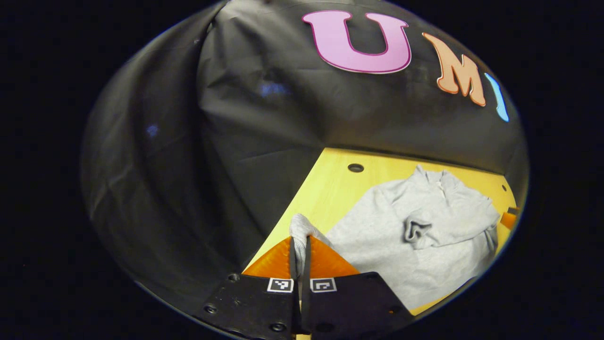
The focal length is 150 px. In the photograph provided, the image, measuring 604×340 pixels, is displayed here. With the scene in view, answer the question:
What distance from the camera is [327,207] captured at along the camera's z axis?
0.343 metres

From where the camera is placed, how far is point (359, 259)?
200 mm

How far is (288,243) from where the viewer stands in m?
0.117

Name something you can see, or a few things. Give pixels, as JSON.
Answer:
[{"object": "sleeve cuff", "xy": [301, 228]}]

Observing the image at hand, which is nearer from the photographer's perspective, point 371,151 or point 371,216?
point 371,216

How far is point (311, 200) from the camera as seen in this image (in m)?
0.373

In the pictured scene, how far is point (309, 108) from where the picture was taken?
44.3cm

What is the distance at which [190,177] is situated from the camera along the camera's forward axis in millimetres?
400

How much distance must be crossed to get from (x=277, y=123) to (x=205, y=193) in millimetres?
393

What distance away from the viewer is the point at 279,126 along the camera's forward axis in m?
0.497

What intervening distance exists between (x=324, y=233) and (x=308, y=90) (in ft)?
1.434

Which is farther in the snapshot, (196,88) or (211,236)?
(211,236)

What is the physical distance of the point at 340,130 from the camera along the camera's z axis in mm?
480

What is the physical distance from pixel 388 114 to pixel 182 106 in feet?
2.110

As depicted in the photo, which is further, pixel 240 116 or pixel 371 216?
pixel 240 116

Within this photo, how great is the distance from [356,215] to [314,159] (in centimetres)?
34.0

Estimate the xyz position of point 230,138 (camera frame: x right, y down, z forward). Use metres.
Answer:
(-0.260, -0.142, 0.501)

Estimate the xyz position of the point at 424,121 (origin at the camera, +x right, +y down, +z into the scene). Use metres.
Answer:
(0.397, -0.184, 0.338)
